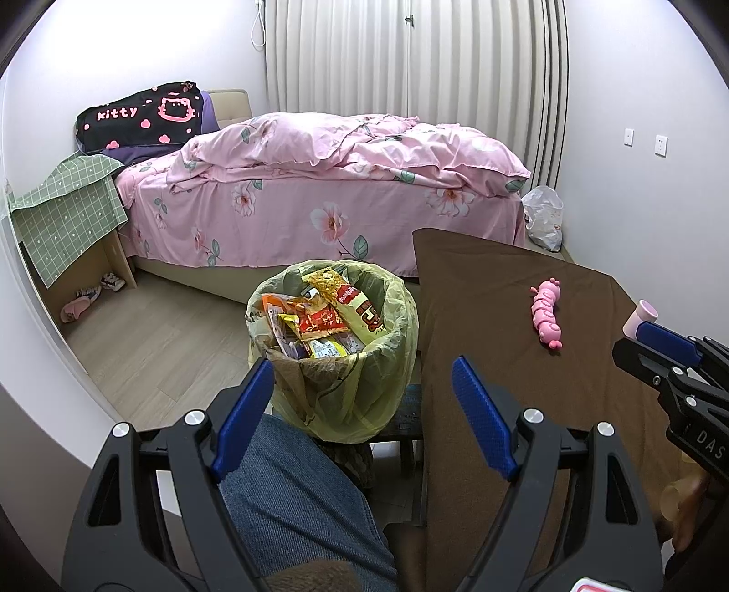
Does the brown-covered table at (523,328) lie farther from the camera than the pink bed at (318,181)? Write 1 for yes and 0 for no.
0
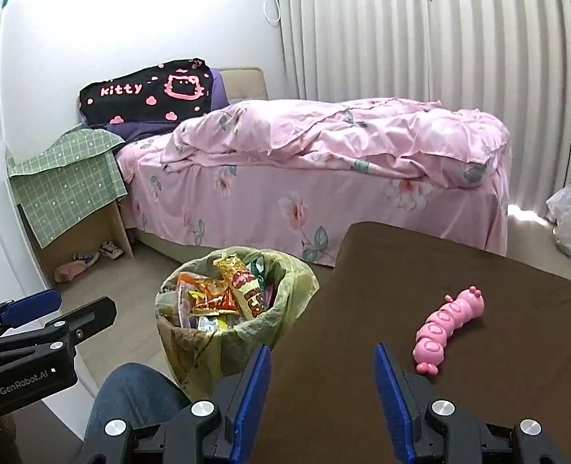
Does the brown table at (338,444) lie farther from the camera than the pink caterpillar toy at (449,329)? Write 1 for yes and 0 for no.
0
